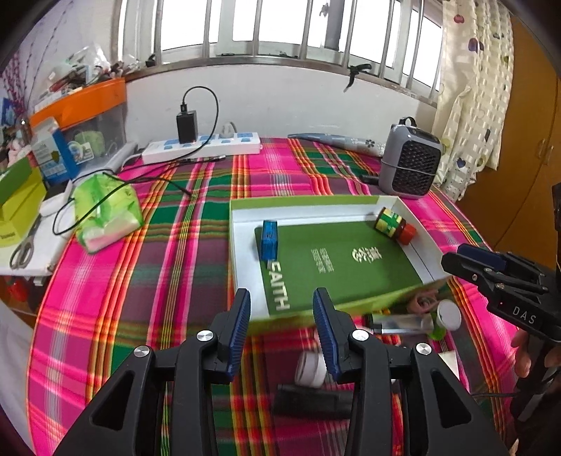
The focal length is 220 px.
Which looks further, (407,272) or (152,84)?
(152,84)

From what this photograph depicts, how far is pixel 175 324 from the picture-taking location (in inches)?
6.51

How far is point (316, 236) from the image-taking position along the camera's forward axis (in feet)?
0.841

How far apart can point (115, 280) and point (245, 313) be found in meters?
0.186

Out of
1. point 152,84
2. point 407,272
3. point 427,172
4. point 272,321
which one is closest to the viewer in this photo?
point 272,321

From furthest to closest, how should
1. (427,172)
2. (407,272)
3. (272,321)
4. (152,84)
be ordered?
(152,84) > (427,172) > (407,272) > (272,321)

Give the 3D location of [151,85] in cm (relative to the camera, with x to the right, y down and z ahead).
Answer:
(-36.4, -43.5, 41.4)

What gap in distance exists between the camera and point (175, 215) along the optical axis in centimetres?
26.5

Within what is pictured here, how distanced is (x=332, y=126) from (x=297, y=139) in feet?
0.669

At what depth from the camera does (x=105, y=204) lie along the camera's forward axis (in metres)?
0.204

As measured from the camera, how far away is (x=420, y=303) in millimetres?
184

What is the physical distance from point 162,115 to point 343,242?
0.607 metres

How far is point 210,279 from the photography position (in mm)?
204

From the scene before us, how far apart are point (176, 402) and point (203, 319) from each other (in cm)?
13.7

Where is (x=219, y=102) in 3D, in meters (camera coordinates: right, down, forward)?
(-0.172, -0.388, 0.510)

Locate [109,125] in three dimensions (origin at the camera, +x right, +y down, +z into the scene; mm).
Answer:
(-439, -293, 369)

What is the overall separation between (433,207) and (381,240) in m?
0.206

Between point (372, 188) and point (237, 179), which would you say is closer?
point (237, 179)

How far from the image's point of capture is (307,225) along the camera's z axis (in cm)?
27.0

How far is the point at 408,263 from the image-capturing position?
239 millimetres

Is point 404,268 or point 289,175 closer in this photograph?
point 404,268

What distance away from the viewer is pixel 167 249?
0.737 feet

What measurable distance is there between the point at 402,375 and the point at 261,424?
0.116m
